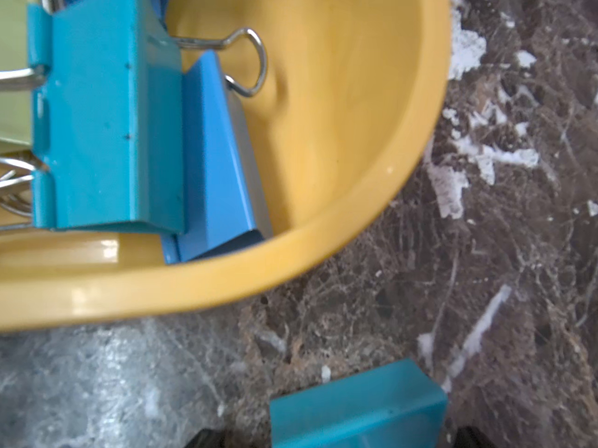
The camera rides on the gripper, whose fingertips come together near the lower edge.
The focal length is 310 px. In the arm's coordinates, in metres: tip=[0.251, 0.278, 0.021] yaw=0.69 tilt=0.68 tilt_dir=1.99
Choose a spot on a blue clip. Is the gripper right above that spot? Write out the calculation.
Blue clip: at (105, 102)
Where the gripper would land: (336, 447)
Offset right in the image ≈ -0.062 m
Offset up in the image ≈ 0.081 m
Image right, in the arm's axes = (cos(yaw), sin(yaw)) = (cos(0.69), sin(0.69)) = (0.771, 0.637)
Image up, in the arm's axes = (-sin(yaw), cos(yaw)) = (-0.637, 0.771)
Move = offset right * image right + offset up * image up = -0.062 * (0.771, 0.637) + 0.081 * (-0.637, 0.771) = (-0.099, 0.023) m
New position = tip + move = (0.251, 0.278) + (-0.099, 0.023) = (0.152, 0.301) m
Length of the move = sqrt((-0.099)^2 + 0.023^2) = 0.102 m
Lined up (within 0.02 m)? 0.102 >= 0.02, so no
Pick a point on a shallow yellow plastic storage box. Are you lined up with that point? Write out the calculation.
Shallow yellow plastic storage box: at (330, 131)
Where the gripper would land: (336, 447)
Offset right in the image ≈ -0.004 m
Offset up in the image ≈ 0.098 m
Image right, in the arm's axes = (cos(yaw), sin(yaw)) = (cos(0.69), sin(0.69)) = (0.771, 0.637)
Image up, in the arm's axes = (-sin(yaw), cos(yaw)) = (-0.637, 0.771)
Move = offset right * image right + offset up * image up = -0.004 * (0.771, 0.637) + 0.098 * (-0.637, 0.771) = (-0.066, 0.073) m
New position = tip + move = (0.251, 0.278) + (-0.066, 0.073) = (0.185, 0.351) m
Length of the move = sqrt((-0.066)^2 + 0.073^2) = 0.098 m
Lined up (within 0.02 m)? 0.098 >= 0.02, so no
